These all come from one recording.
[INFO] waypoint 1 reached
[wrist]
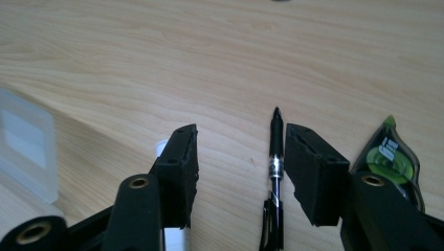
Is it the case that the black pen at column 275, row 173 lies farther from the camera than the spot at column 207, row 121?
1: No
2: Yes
1
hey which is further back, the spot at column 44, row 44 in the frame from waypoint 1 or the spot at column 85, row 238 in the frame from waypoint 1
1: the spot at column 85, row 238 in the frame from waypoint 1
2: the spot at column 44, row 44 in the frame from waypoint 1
2
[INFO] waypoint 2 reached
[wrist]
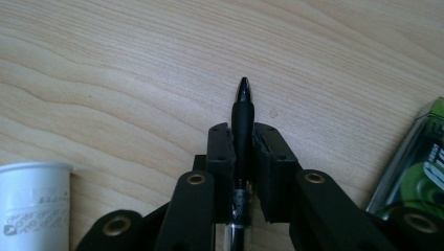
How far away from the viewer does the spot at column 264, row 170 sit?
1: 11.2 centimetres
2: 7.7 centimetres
2
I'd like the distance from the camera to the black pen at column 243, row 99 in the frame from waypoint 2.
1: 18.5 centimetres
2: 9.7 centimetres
2
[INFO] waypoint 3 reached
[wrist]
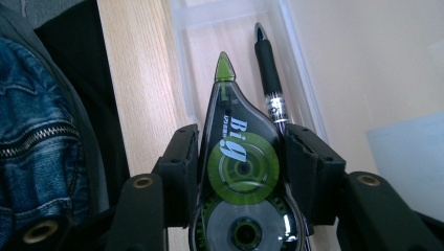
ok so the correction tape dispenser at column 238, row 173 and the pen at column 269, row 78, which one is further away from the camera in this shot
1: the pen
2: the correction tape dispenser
1
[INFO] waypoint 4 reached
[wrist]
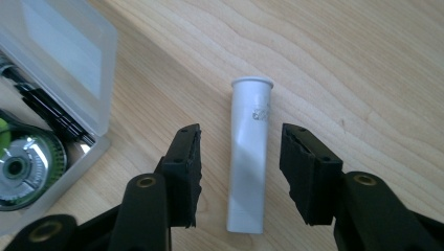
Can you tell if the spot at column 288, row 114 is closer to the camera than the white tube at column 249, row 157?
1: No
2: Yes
1
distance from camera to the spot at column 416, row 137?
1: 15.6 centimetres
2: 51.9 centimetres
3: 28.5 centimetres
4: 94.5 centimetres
1
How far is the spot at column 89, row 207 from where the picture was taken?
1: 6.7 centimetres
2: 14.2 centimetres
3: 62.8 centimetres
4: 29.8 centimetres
2
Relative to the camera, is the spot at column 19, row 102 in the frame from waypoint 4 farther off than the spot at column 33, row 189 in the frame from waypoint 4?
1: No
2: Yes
2
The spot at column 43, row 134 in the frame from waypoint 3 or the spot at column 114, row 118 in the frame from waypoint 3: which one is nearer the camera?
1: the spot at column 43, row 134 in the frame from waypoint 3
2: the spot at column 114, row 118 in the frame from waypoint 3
1
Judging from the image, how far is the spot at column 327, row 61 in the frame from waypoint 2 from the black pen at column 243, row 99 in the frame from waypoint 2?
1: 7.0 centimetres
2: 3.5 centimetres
1
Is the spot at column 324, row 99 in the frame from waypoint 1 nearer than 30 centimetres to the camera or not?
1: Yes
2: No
1
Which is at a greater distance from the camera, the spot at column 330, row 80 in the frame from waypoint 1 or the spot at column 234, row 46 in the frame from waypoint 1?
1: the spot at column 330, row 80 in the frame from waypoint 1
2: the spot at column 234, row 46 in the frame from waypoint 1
2
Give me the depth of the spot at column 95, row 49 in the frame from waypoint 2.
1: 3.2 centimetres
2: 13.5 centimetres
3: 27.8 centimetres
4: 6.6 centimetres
2
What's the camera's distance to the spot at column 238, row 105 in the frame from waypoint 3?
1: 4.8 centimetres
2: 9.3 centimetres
2
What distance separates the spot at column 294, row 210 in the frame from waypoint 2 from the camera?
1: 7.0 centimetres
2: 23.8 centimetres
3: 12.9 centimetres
1
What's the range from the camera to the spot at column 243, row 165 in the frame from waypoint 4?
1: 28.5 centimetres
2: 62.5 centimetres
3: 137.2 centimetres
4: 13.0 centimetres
4
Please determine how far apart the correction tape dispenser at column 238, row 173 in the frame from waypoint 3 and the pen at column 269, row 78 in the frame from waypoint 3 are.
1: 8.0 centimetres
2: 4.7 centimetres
1
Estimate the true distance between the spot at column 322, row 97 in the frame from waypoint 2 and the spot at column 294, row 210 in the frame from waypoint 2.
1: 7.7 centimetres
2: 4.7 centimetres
1
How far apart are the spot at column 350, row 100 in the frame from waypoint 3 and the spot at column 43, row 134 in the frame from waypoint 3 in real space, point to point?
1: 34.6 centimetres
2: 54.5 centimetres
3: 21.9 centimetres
3
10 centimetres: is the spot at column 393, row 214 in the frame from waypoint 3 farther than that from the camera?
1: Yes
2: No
2
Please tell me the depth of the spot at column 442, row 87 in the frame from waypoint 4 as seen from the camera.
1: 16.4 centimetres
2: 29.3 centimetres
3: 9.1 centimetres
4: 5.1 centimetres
1
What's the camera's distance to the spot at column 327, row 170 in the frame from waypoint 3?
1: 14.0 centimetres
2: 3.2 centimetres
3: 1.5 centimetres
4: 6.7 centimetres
4
